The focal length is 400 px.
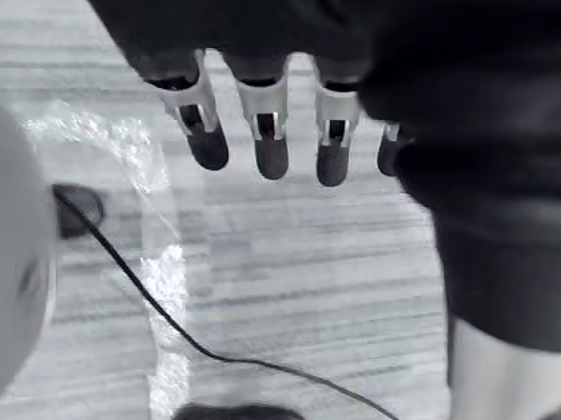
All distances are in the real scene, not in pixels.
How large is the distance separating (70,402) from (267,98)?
22.53 inches

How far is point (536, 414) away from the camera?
83 millimetres

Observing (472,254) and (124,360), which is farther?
(124,360)

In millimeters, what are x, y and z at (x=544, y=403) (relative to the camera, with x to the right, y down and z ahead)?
(58, 43, 81)

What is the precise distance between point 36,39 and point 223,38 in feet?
1.882

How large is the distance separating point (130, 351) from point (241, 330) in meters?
0.148

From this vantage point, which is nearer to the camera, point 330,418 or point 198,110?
point 198,110

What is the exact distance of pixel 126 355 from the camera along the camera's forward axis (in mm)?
559

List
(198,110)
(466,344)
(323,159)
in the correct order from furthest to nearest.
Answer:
(323,159)
(198,110)
(466,344)

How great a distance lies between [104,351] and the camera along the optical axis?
55.5 cm

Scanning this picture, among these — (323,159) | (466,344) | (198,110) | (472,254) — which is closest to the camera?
(472,254)

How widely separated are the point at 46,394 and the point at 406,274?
527 millimetres

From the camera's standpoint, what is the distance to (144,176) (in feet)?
1.827

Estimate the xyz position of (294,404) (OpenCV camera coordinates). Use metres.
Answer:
(0.021, 0.294, 0.592)

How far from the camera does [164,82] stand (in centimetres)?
12.3

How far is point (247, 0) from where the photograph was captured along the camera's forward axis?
0.232ft

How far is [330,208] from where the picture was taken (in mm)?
596

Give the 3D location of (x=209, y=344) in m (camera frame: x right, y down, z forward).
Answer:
(-0.100, 0.191, 0.573)

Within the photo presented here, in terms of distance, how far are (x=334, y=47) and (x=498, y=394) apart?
0.083 meters

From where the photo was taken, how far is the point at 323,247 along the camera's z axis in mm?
596

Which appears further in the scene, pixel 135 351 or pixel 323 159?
pixel 135 351

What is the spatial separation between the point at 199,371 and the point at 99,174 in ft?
0.974

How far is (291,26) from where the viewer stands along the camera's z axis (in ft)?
0.244
